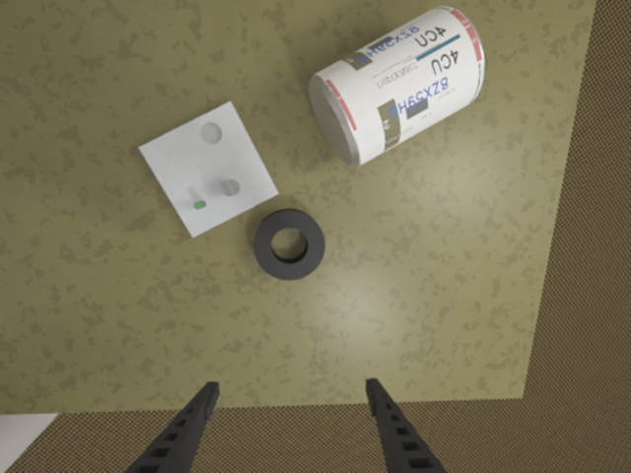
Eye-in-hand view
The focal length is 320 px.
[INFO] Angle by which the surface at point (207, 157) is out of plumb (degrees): 90 degrees
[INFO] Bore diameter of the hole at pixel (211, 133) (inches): 0.7in
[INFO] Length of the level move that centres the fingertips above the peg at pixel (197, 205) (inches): 4.5in
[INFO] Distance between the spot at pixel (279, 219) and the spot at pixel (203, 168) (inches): 2.9in
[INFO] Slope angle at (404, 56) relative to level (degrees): 21 degrees
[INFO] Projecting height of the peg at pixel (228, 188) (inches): 0.7in
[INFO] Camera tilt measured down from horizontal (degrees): 78 degrees
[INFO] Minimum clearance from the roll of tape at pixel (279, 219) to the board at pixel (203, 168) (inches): 0.5in
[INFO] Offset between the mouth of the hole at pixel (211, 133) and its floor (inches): 0.2in
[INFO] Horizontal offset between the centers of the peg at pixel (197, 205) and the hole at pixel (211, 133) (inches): 2.3in
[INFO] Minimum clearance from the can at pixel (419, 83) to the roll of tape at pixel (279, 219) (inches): 2.1in
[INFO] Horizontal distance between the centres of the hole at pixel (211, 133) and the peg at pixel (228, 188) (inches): 1.8in
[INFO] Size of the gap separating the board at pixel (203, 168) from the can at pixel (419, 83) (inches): 2.3in
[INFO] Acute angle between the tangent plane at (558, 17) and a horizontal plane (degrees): 0 degrees
